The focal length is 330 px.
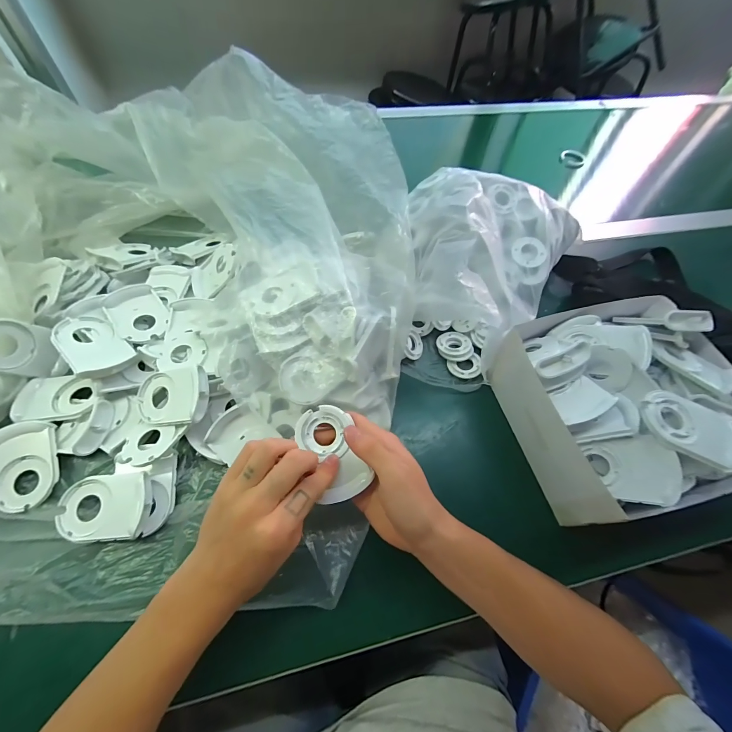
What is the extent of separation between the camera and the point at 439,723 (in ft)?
1.177

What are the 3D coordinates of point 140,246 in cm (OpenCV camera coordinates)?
(-34.1, -18.1, 49.6)

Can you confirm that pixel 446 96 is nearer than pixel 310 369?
No

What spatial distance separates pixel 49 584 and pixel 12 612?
3.2 centimetres

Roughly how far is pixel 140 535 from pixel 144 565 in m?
0.027

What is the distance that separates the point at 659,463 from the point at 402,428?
0.780ft

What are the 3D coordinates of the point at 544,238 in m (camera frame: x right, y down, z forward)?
(0.236, -0.170, 0.434)

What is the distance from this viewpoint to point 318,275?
35.9 centimetres

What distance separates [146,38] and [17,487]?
5.565ft

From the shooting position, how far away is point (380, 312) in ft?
1.161

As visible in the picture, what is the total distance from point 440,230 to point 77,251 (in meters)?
0.515

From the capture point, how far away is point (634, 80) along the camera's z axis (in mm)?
1382

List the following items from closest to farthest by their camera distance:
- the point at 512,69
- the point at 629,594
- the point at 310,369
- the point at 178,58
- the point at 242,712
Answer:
1. the point at 310,369
2. the point at 242,712
3. the point at 629,594
4. the point at 178,58
5. the point at 512,69

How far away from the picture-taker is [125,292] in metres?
0.402

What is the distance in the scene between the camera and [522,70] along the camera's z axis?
142.1 centimetres

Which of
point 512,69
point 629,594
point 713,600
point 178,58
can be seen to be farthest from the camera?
point 512,69

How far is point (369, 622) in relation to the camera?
0.964 feet

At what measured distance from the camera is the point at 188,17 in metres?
1.243

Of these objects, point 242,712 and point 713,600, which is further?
point 713,600

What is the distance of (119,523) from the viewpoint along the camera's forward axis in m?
0.299

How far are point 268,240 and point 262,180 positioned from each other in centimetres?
11.0

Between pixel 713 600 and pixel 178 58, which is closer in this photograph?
pixel 713 600

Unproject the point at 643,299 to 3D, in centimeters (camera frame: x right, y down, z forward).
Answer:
(33.5, -8.0, 39.5)
